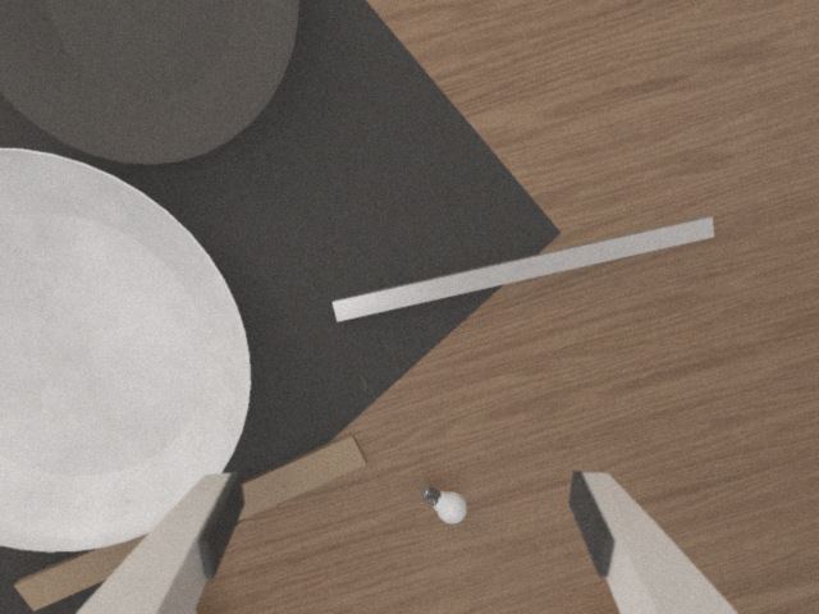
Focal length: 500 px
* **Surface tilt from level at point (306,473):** 0 deg
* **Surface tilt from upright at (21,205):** 61 deg
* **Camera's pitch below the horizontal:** 77 deg
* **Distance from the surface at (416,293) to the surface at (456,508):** 16.3cm
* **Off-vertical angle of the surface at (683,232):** 89 deg
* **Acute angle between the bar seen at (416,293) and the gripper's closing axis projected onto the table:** 12 deg
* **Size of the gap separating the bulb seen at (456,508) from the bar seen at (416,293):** 13.7cm
